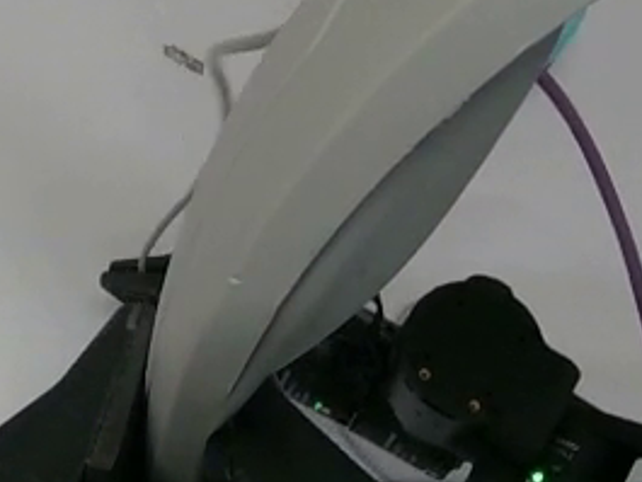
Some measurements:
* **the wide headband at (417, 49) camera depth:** 7.8 cm.
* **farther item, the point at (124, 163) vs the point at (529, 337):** The point at (124, 163).
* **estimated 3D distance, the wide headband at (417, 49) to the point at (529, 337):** 32.7 cm.
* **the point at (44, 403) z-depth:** 9.8 cm.
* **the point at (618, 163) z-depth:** 75.7 cm.
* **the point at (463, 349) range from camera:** 38.6 cm.
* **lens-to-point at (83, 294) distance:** 57.6 cm.
